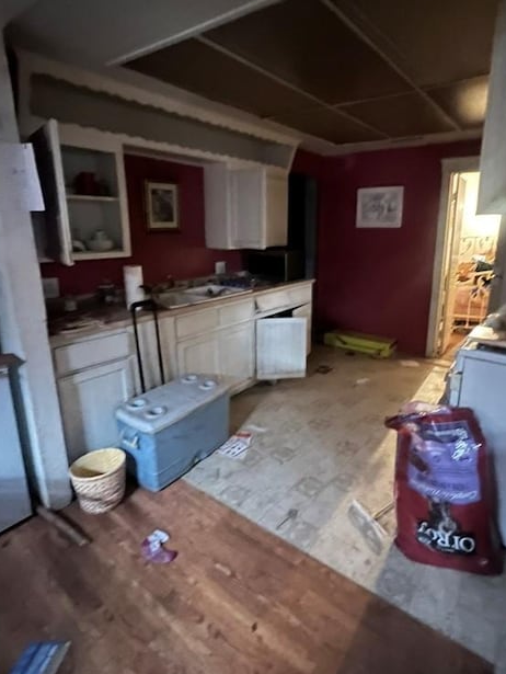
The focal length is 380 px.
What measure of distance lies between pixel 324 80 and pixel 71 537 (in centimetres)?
257

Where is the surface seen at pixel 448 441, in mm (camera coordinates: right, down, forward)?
(788, 411, 1492)

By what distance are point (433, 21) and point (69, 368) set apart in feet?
7.21

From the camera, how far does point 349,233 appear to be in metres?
4.10

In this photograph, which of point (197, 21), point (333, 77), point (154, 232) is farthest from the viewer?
point (154, 232)

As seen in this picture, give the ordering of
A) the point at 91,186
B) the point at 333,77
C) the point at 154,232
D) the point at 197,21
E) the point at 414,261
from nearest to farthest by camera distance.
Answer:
the point at 197,21 → the point at 333,77 → the point at 91,186 → the point at 154,232 → the point at 414,261

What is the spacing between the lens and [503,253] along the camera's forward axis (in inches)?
80.2

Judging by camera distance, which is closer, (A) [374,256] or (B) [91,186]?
(B) [91,186]

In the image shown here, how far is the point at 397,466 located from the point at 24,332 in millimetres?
1698

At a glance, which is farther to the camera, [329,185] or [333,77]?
[329,185]

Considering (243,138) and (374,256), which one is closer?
(243,138)

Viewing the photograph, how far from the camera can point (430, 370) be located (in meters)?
3.54

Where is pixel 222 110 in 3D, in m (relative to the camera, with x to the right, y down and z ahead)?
(-0.20, -1.58, 2.57)

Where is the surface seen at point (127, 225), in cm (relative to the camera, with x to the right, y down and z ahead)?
(-76, -70, 241)

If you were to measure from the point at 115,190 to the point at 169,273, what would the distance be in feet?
2.84

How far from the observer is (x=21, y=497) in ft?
6.43

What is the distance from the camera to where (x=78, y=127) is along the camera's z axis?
2079 mm

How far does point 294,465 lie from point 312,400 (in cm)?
86

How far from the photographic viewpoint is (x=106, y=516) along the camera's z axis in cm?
200

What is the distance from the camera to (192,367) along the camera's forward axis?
2.69 metres

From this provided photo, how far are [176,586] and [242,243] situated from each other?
2.43 meters

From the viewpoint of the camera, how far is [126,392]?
2.29m

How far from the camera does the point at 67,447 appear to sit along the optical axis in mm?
2077
